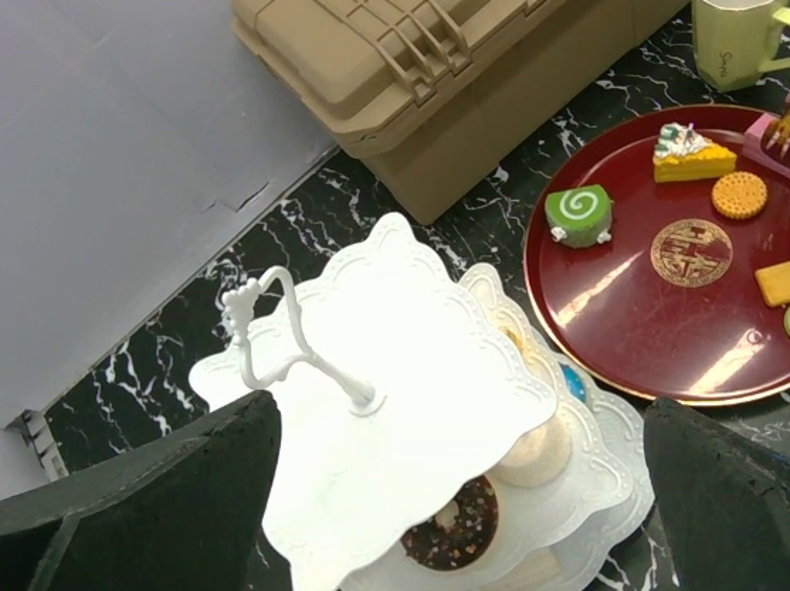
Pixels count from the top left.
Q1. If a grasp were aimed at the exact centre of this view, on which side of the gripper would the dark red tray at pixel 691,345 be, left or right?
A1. right

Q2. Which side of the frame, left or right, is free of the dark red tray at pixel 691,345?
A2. left

